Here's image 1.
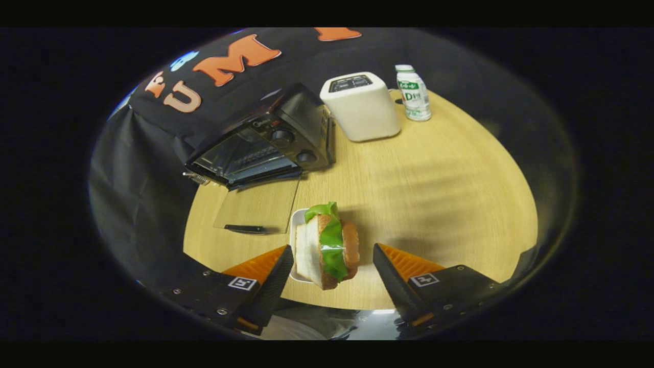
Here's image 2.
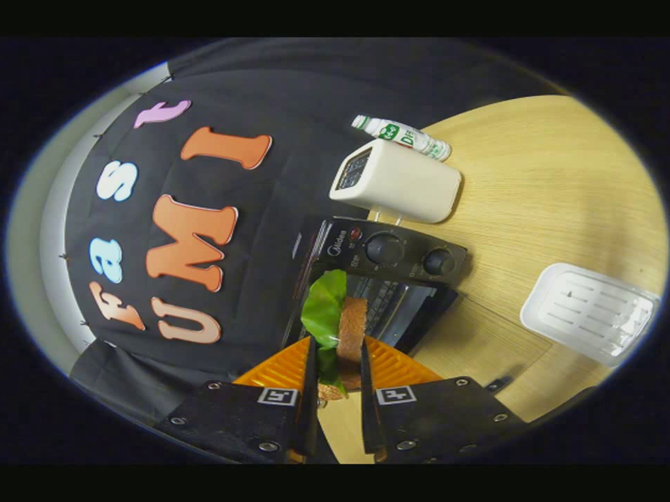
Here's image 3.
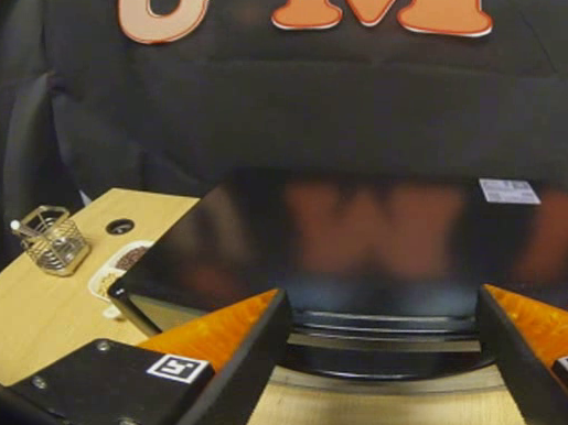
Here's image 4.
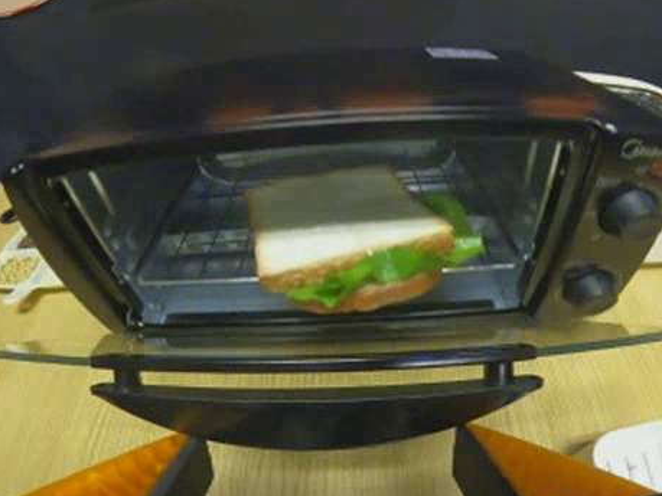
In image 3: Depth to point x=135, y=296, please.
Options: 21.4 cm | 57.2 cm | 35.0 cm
21.4 cm
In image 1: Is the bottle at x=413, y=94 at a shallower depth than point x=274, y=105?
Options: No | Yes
No
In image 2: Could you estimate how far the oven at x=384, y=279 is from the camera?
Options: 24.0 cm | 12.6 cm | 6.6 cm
24.0 cm
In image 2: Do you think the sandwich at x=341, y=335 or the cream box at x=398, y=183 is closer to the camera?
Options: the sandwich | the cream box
the sandwich
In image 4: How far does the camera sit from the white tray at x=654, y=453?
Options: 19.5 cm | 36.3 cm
19.5 cm
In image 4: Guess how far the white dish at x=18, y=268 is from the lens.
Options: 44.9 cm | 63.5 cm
44.9 cm
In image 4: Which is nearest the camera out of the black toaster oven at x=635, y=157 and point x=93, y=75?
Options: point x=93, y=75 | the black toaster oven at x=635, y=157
the black toaster oven at x=635, y=157
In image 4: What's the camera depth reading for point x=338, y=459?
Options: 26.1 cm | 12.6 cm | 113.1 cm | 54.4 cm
26.1 cm
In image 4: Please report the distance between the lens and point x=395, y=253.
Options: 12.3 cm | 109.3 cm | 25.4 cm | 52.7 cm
25.4 cm
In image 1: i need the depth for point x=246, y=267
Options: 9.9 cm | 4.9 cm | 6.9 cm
9.9 cm
